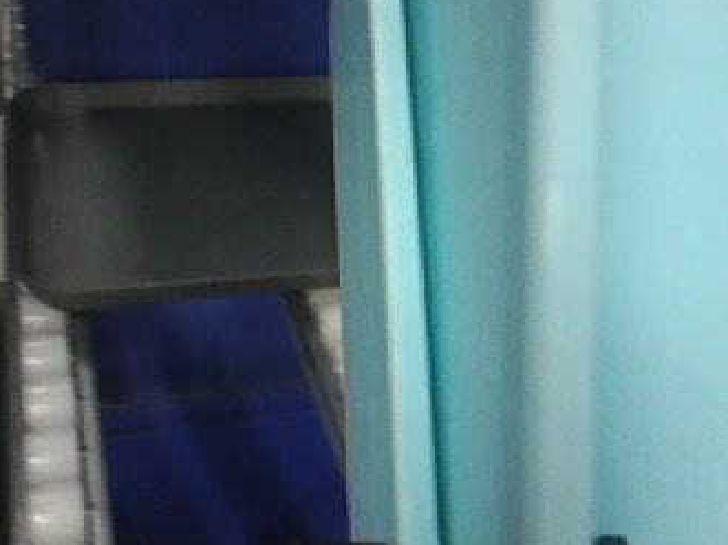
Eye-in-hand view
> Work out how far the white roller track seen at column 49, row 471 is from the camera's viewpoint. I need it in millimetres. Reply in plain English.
Its depth is about 503 mm.
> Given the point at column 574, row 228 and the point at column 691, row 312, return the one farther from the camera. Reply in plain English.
The point at column 691, row 312 sits farther back.
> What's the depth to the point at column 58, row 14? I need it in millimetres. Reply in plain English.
Roughly 714 mm from the viewpoint.
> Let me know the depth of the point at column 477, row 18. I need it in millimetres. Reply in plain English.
Looks like 112 mm.
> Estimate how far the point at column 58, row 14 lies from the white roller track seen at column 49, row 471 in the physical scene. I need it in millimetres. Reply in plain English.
335 mm or so.
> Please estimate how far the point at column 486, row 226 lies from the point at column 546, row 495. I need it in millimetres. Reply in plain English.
About 27 mm apart.
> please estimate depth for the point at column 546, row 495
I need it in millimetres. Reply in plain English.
95 mm or so.
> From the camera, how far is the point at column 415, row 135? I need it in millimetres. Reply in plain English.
124 mm or so.
